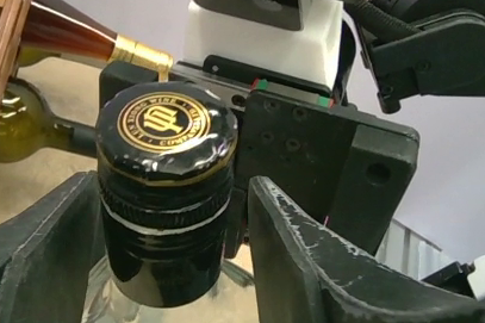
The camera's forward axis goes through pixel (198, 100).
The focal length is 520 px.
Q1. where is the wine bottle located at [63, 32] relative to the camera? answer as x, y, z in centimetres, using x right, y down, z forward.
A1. -12.3, -6.2, 46.9

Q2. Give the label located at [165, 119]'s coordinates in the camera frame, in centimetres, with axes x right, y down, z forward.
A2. -0.7, 0.4, 10.6

